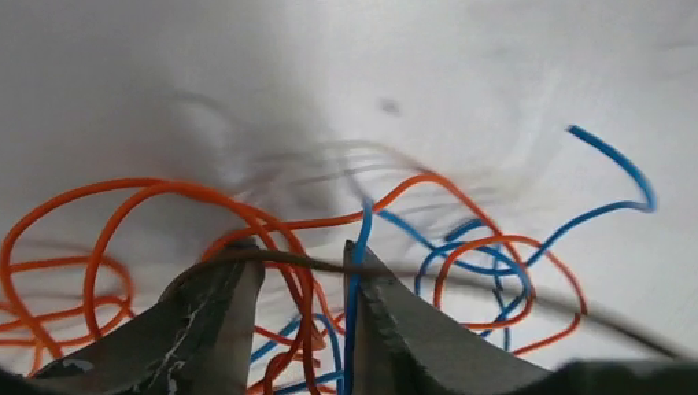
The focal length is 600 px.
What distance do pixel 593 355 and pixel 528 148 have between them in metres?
0.17

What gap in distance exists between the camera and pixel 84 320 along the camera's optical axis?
141 mm

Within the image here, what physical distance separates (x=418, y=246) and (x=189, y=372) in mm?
105

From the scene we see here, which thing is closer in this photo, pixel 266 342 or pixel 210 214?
pixel 210 214

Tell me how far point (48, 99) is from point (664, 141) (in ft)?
0.51

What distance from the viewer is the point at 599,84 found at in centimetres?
14.2

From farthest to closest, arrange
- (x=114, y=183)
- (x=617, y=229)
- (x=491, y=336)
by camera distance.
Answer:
(x=491, y=336), (x=617, y=229), (x=114, y=183)

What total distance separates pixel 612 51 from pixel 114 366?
12.0 centimetres

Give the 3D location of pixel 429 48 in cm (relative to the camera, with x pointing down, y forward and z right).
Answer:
(-2.9, 11.6, 1.5)

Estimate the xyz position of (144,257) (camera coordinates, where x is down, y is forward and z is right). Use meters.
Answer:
(0.014, 0.132, -0.047)

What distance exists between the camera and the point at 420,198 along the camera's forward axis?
0.493ft

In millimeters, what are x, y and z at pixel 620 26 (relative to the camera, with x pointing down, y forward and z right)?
(-36, 130, 57)

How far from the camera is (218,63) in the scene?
0.10m

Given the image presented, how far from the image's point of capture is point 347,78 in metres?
0.11

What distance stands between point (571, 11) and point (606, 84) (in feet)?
0.09

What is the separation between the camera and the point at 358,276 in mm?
116

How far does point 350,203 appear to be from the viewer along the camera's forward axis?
14.3 cm

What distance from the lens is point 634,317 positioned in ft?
0.88

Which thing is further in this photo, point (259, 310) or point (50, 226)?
point (259, 310)

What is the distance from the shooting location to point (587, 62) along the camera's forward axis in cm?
13.4

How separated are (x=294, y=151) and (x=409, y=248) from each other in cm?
5.6

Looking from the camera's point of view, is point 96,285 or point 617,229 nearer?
point 96,285

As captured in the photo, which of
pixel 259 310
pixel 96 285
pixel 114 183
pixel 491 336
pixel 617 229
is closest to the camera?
pixel 114 183
